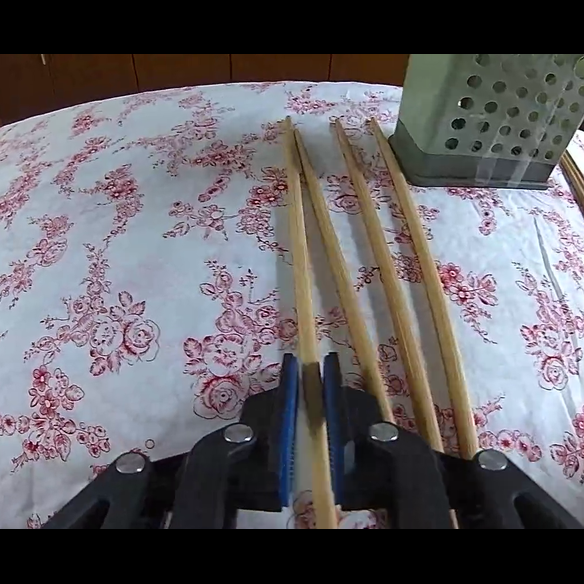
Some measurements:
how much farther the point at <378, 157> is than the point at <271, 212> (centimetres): 3.3
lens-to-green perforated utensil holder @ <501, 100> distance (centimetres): 14.7
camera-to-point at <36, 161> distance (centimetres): 21.1
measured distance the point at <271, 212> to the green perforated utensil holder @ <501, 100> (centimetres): 14.3
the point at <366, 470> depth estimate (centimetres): 6.7
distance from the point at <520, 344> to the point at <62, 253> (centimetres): 23.0
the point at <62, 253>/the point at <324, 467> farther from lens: point at <62, 253>
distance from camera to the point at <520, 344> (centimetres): 13.3
